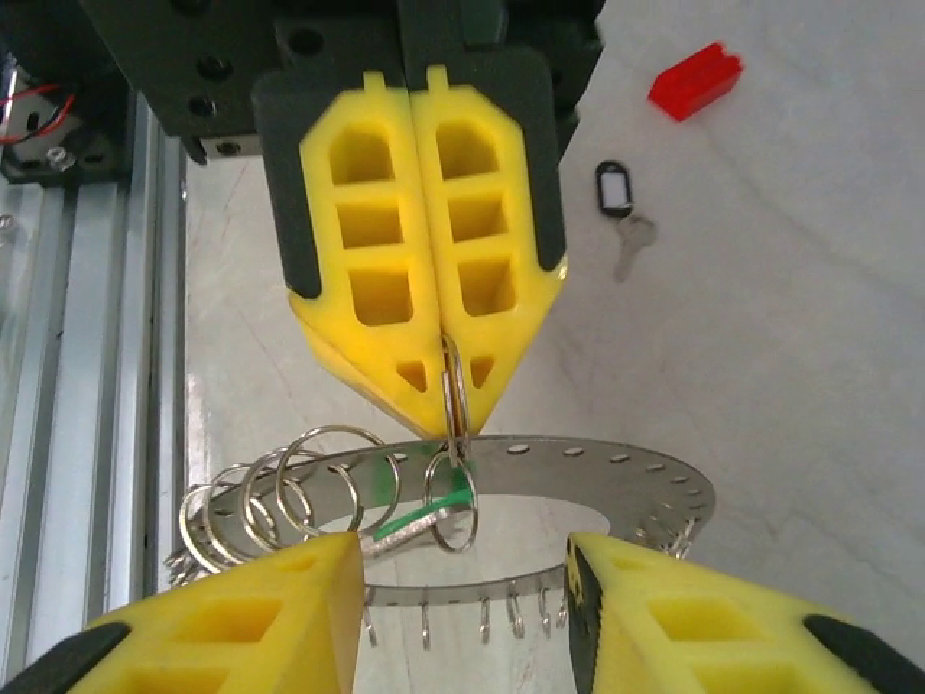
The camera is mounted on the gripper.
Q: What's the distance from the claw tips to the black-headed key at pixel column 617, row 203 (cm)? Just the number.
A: 31.3
